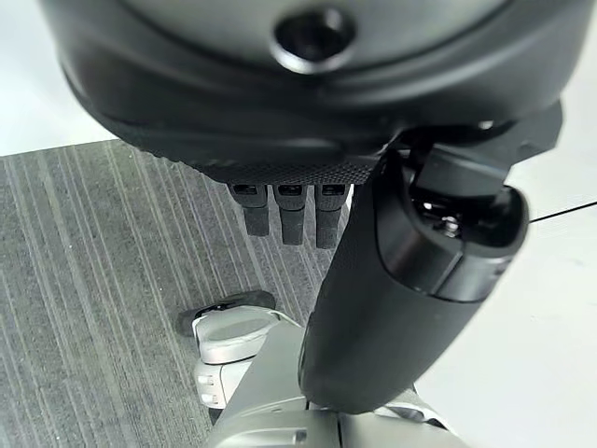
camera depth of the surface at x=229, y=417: 16.9 cm
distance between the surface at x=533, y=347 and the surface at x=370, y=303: 44.6 cm
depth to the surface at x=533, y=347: 38.2 cm
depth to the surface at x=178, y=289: 52.2 cm
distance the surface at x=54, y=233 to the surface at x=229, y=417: 50.7 cm
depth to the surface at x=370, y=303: 6.7 cm
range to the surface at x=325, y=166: 8.5 cm
